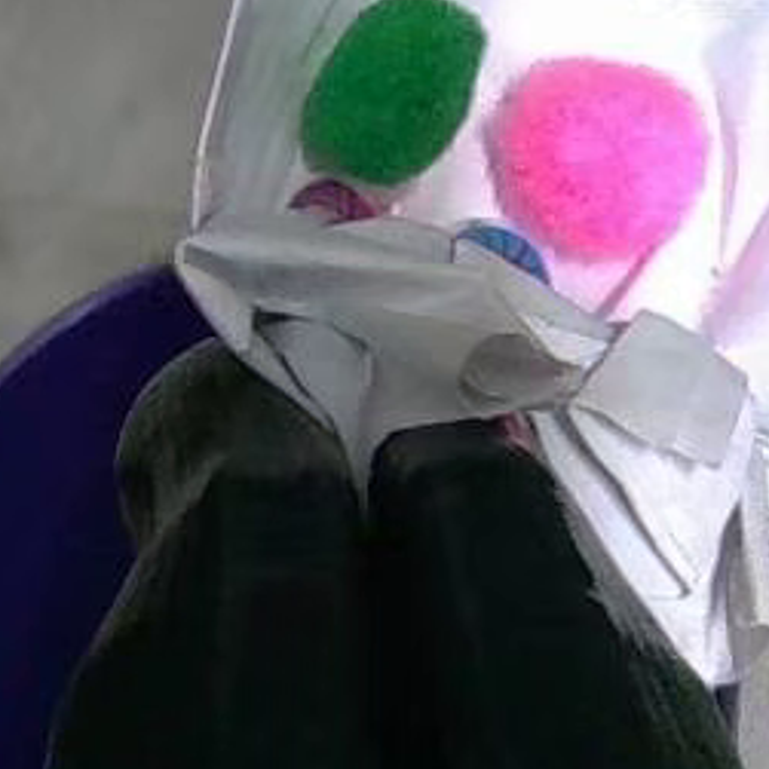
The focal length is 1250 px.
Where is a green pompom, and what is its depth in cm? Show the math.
Position in the image: (393, 90)
Opposite edges: (322, 62), (466, 115)
Size in pixels = √((466 - 322)² + (115 - 62)²) = 153 px
Real size ≈ 1.5 cm
Distance = focal length × real size / size in pixels = 1250 × 1.5 / 153 = 12.3 cm
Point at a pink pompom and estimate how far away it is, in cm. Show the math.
Position in the image: (595, 154)
Opposite edges: (496, 107), (691, 204)
Size in pixels = √((691 - 496)² + (204 - 107)²) = 218 px
Real size ≈ 2.1 cm
Distance = focal length × real size / size in pixels = 1250 × 2.1 / 218 = 12.0 cm
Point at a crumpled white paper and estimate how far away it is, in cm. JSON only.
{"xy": [758, 240], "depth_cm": 12.4}
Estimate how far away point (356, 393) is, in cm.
9.2
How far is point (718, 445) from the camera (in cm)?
10.5
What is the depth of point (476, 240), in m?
0.112
